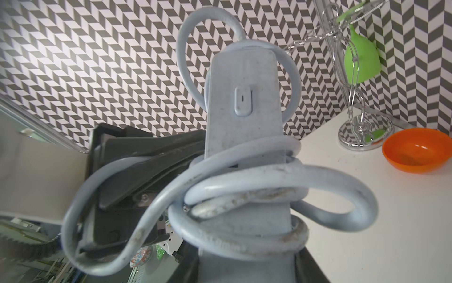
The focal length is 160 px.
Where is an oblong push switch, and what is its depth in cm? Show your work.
Location: (243, 100)
Endpoints: (243, 86), (243, 116)
Size in pixels = 116 - 86 = 30 px
True size ≈ 1.7 cm
Depth = focal length · true size / size in pixels = 160 · 1.7 / 30 = 9.1 cm
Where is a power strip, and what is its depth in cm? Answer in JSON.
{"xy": [242, 122], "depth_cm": 8.2}
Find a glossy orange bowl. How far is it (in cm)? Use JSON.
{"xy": [418, 151], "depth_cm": 38.1}
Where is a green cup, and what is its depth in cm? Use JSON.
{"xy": [362, 61], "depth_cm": 42.3}
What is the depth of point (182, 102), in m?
0.599
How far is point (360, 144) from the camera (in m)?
0.487
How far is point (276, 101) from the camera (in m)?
0.084
